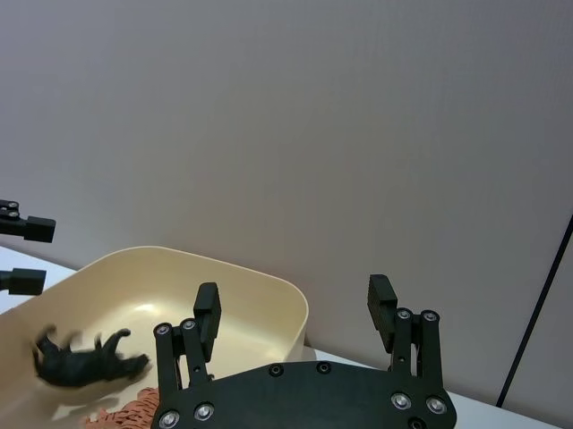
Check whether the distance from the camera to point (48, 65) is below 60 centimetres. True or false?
true

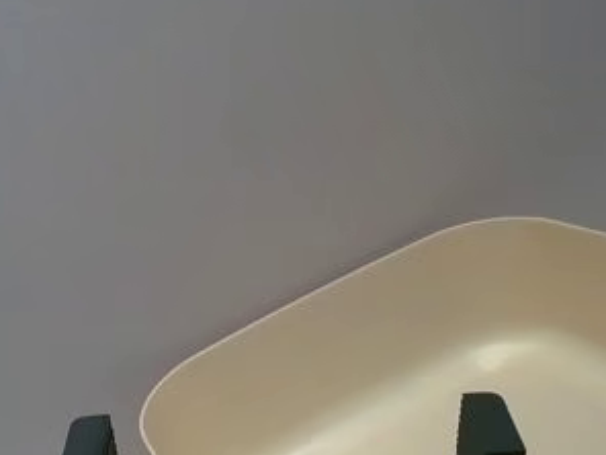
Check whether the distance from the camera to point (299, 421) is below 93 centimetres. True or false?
true

